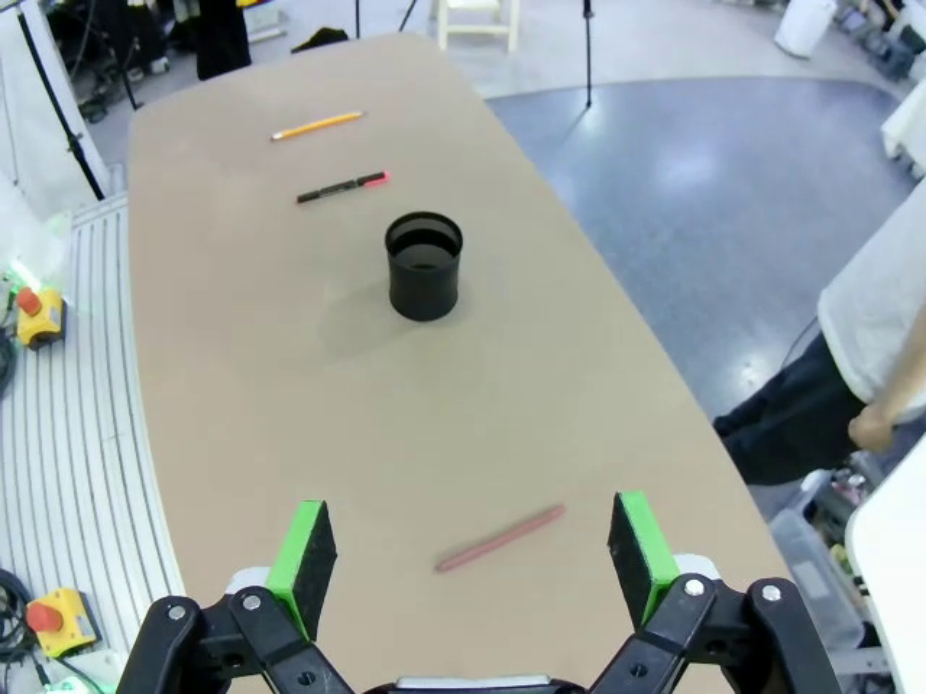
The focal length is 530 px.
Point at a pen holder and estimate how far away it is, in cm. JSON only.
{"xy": [423, 239], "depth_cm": 56.8}
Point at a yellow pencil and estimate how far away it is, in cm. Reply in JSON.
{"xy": [355, 114], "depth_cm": 77.1}
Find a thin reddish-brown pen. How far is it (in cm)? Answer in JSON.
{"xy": [551, 513], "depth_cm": 50.9}
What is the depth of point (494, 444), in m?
0.544
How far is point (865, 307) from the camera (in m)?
0.681
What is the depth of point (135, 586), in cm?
55.2
